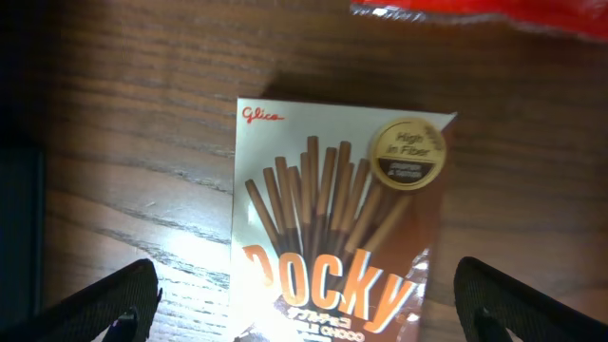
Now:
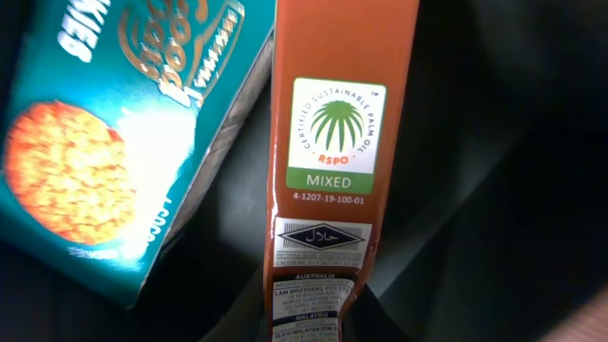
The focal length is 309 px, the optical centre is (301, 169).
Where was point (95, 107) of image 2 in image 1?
out of view
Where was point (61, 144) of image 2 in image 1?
out of view
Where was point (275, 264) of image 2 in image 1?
moved
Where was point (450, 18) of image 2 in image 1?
out of view
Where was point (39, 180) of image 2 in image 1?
out of view
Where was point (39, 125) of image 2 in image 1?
out of view
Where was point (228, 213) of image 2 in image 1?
out of view
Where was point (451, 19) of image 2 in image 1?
out of view
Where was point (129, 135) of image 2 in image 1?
out of view
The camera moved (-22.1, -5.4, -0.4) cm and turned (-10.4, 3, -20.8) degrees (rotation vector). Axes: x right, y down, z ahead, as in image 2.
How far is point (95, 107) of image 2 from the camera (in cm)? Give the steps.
Same point in image 1: out of view, so can't triangulate
Depth ≈ 11.4 cm
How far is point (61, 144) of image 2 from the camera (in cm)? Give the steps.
Same point in image 1: out of view, so can't triangulate
Depth ≈ 12.0 cm
